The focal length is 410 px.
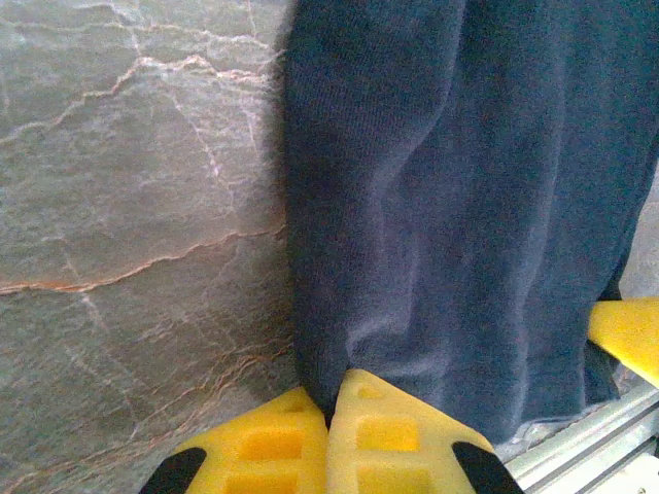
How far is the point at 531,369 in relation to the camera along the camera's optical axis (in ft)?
0.559

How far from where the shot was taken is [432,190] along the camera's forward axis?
0.121 metres

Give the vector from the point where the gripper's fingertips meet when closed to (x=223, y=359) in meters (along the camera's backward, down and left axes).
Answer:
(-0.003, -0.008, 0.025)

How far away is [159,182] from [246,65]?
3.0 cm

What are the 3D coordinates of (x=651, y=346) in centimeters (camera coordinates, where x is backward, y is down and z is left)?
(-15.5, 3.8, -12.6)

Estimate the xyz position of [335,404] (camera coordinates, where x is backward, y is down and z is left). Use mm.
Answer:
(-79, 31, -2)

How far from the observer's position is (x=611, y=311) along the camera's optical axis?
0.170 metres

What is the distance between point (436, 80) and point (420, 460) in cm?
8.7

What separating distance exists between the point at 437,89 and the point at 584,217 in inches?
4.25

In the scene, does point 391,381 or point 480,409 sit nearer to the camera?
point 391,381

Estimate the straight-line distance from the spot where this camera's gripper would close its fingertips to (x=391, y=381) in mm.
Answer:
36

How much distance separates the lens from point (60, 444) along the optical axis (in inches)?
3.23

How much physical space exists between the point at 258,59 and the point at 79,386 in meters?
0.076

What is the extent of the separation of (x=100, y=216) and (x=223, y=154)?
0.027 metres

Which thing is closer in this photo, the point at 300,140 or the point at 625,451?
the point at 300,140

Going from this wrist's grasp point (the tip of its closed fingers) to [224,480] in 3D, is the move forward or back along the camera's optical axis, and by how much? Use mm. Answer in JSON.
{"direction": "back", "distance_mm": 36}

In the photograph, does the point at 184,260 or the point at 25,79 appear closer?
the point at 25,79

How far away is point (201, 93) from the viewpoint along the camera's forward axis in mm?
80

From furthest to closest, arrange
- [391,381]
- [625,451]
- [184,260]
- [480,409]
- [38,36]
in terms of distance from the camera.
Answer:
[625,451], [480,409], [391,381], [184,260], [38,36]

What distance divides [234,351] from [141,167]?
47mm

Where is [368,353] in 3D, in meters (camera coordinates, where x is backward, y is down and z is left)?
(-0.114, 0.030, -0.012)

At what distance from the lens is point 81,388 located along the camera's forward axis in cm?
8.2

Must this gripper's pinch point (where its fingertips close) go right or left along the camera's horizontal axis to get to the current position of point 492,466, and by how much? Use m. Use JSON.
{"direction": "right", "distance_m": 0.023}

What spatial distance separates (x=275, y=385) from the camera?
0.348 feet

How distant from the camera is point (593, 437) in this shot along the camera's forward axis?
0.226 metres

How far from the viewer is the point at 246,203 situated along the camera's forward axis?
3.55 inches

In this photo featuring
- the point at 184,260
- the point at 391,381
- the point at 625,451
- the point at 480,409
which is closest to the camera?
the point at 184,260
